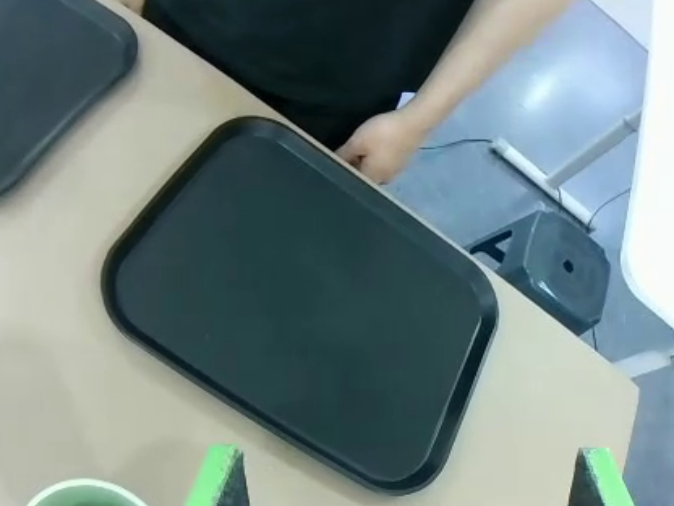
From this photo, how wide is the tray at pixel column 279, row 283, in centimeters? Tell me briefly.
Close to 34.4 centimetres.

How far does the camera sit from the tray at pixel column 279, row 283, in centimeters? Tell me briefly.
About 51.0 centimetres from the camera.

